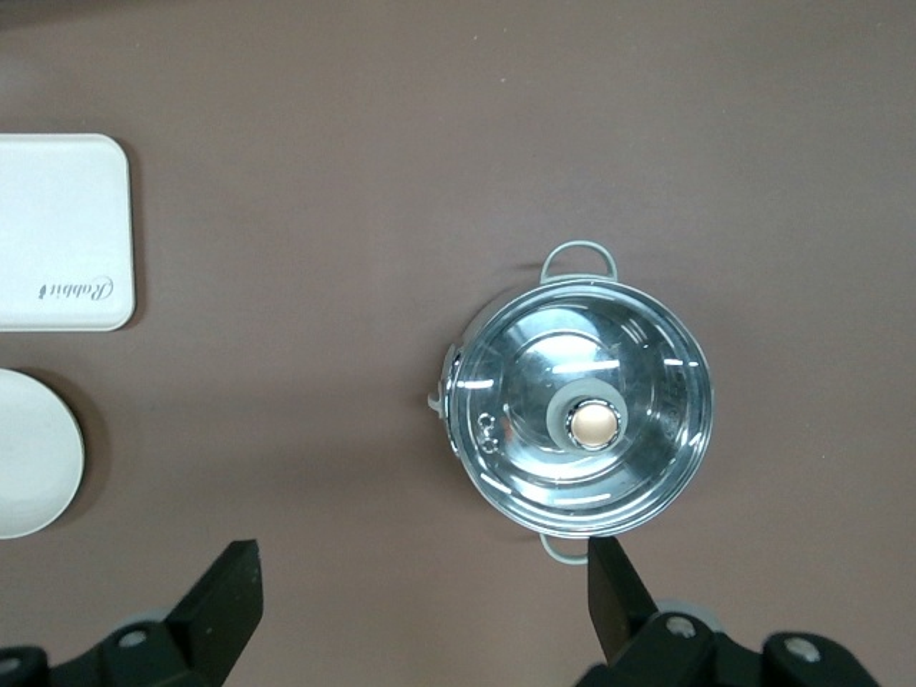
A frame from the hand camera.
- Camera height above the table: 25 in
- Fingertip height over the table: 19 in
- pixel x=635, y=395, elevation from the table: 2 in
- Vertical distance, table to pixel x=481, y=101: 0 in
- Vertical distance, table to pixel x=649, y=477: 4 in
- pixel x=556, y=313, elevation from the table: 2 in
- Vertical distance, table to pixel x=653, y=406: 3 in
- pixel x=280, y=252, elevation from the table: 0 in
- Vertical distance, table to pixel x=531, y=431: 2 in
